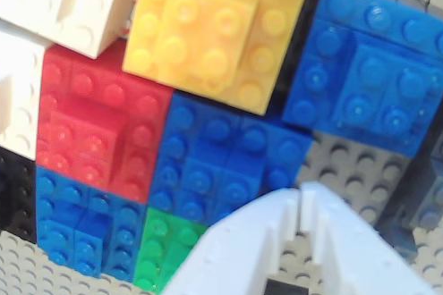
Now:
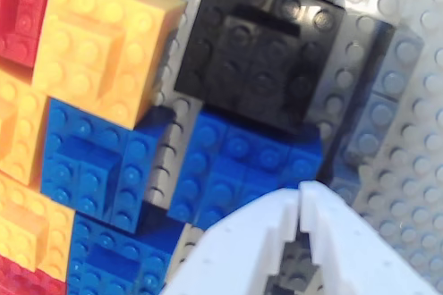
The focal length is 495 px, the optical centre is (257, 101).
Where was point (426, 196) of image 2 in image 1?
out of view
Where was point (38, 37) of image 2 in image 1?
out of view
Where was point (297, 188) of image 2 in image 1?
on the gripper
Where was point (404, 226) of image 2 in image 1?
out of view
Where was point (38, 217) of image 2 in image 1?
out of view
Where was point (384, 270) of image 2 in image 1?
on the gripper
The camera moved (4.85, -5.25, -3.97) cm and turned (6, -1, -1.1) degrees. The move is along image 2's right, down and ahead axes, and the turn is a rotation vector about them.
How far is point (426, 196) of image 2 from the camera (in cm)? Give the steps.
In image 1: out of view, so can't triangulate
Depth by eye ≈ 14.0 cm
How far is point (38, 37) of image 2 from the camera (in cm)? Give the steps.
In image 1: out of view, so can't triangulate
Depth by eye ≈ 11.7 cm
